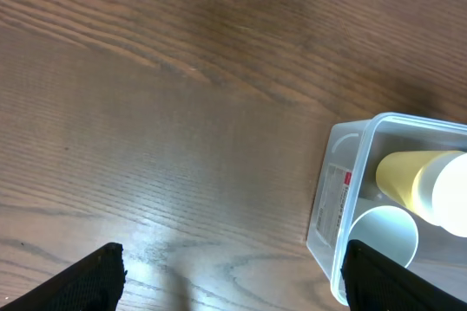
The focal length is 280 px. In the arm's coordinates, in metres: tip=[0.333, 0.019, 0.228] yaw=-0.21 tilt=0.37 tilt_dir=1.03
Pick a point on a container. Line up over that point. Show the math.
Container: pixel (452, 263)
Spot straight below the gripper: (201, 164)
Gap right in the picture ≈ 0.345 m
Gap up in the picture ≈ -0.143 m
Picture right, in the arm's axes = (cos(yaw), sin(yaw)) = (cos(-0.21), sin(-0.21)) = (0.978, -0.208)
Picture up, in the arm's axes = (-sin(yaw), cos(yaw)) = (0.208, 0.978)
Move = gap right × picture right + gap up × picture up = 0.345 × (0.978, -0.208) + (-0.143) × (0.208, 0.978) = (0.308, -0.212) m
New position = tip + move = (0.333, 0.019) + (0.308, -0.212) = (0.641, -0.193) m
Distance to move = √(0.308² + (-0.212)²) = 0.374 m
Lined up before moving (within 0.02 m)? 0.374 ≥ 0.02, so no
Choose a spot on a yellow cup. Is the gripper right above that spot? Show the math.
Yellow cup: pixel (400, 171)
Spot straight below the gripper: (201, 164)
Gap right in the picture ≈ 0.207 m
Gap up in the picture ≈ -0.003 m
Picture right, in the arm's axes = (cos(yaw), sin(yaw)) = (cos(-0.21), sin(-0.21)) = (0.978, -0.208)
Picture up, in the arm's axes = (-sin(yaw), cos(yaw)) = (0.208, 0.978)
Move = gap right × picture right + gap up × picture up = 0.207 × (0.978, -0.208) + (-0.003) × (0.208, 0.978) = (0.202, -0.046) m
New position = tip + move = (0.333, 0.019) + (0.202, -0.046) = (0.535, -0.027) m
Distance to move = √(0.202² + (-0.046)²) = 0.207 m
Lined up (within 0.02 m)? 0.207 ≥ 0.02, so no
